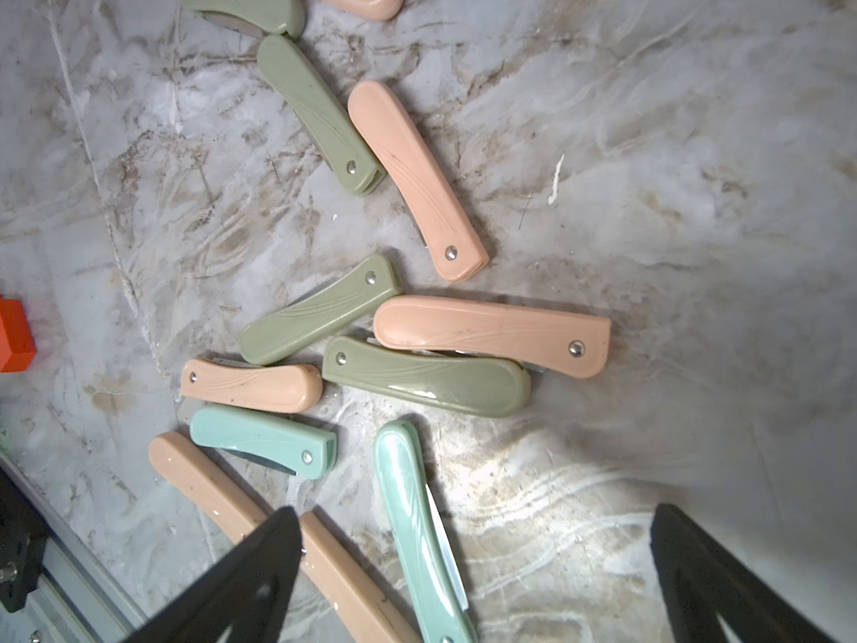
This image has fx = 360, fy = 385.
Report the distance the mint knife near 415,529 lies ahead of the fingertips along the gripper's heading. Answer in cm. 3.6 cm
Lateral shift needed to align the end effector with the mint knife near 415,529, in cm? 2.7 cm to the left
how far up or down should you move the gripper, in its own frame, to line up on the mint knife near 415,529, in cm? 5.3 cm down
